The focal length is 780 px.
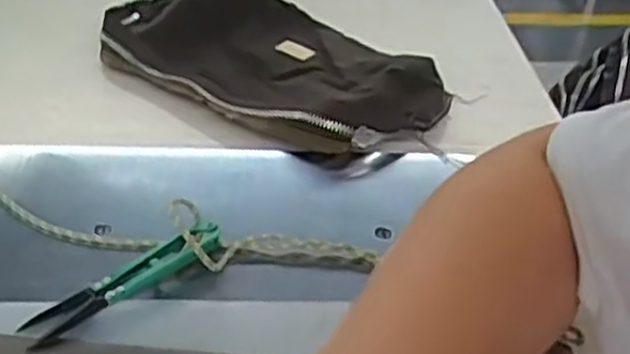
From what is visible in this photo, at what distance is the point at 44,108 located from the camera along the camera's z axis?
54.0 centimetres

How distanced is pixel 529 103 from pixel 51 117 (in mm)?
342

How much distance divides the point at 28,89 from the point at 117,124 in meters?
0.08

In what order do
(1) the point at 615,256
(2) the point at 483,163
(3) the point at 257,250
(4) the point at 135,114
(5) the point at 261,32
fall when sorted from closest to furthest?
(1) the point at 615,256 → (2) the point at 483,163 → (3) the point at 257,250 → (4) the point at 135,114 → (5) the point at 261,32

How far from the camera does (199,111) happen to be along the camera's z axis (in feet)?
1.68

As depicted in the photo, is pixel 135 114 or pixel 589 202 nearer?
pixel 589 202

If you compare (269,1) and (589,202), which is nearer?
(589,202)

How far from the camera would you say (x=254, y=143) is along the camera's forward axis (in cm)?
48.8

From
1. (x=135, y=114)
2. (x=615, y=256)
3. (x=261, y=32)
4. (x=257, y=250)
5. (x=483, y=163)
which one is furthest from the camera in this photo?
(x=261, y=32)

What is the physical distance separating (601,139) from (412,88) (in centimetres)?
19.7

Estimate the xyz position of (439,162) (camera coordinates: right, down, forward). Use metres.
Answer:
(0.072, -0.009, 0.464)

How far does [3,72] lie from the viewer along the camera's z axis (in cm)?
55.9

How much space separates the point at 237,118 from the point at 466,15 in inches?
8.81

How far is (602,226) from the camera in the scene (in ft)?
1.03

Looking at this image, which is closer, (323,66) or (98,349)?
(98,349)

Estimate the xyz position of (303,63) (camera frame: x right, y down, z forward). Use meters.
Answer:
(-0.009, -0.082, 0.569)

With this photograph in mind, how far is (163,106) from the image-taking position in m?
0.52

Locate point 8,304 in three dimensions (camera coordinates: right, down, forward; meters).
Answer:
(-0.144, 0.060, 0.360)

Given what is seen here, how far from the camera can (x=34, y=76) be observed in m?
0.56

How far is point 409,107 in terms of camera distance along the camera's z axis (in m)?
0.49

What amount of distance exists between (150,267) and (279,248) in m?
0.07

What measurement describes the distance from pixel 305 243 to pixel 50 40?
0.961 feet

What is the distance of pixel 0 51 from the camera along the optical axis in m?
0.57
